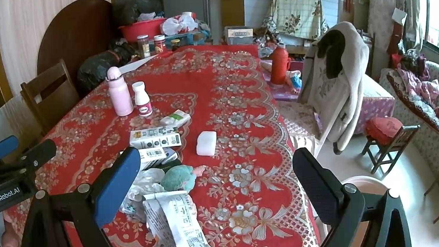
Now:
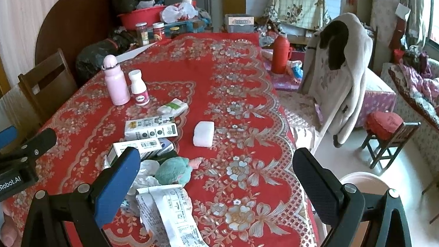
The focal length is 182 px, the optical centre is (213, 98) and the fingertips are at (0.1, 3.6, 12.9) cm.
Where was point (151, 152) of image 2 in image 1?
[156, 160]
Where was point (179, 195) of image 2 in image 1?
[185, 201]
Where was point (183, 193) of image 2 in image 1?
[188, 199]
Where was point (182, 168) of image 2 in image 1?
[187, 175]
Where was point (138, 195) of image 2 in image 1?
[144, 201]
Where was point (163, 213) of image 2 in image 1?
[170, 218]
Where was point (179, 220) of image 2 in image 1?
[184, 224]
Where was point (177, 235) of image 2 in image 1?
[183, 238]
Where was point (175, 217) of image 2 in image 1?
[181, 221]
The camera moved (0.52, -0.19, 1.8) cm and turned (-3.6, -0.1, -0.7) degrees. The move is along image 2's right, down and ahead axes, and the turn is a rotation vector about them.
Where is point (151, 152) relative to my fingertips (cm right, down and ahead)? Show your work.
Same point in image 1: (156, 160)
Lens distortion: small
Corrected for the turn = (156, 160) rotated by (3.6, 0.1, 0.7) degrees = (157, 147)
Shift in x = 157 − 151 = 6 px, too small to triangulate
Depth by eye ≈ 33.0 cm
Right of the camera ≈ -12.2 cm
Down from the camera ≈ 10.5 cm
From the fingertips = (right, down, depth) − fingertips = (-12.2, 10.5, 33.0) − (0.1, 3.6, 12.9) = (-12.3, 6.9, 20.1) cm
Would the fingertips close on that exact spot? no
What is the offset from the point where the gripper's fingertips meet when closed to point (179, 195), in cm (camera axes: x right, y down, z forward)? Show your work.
Same point in image 1: (185, 201)
Lens distortion: too large to triangulate
Depth by eye ≈ 24.7 cm
Right of the camera ≈ -5.2 cm
Down from the camera ≈ 14.9 cm
From the fingertips = (right, down, depth) − fingertips = (-5.2, 14.9, 24.7) − (0.1, 3.6, 12.9) = (-5.3, 11.3, 11.8) cm
Would the fingertips close on that exact spot? no
